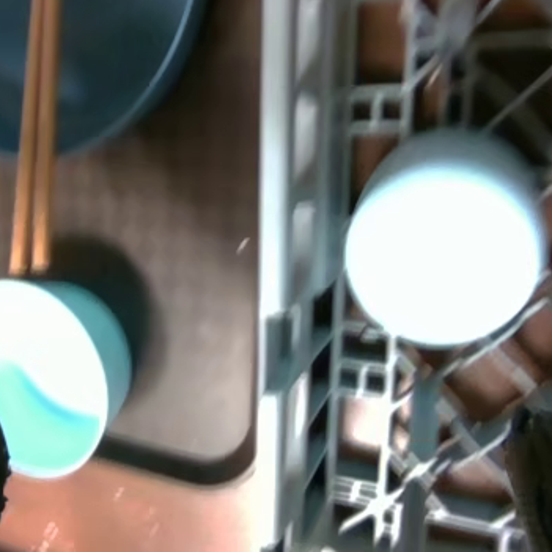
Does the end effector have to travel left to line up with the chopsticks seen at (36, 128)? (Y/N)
Y.
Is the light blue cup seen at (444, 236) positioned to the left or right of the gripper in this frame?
right
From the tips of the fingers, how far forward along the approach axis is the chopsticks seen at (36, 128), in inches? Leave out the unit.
7.7
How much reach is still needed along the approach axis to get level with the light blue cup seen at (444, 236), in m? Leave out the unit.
0.064
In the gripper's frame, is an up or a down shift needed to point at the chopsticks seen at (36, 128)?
up
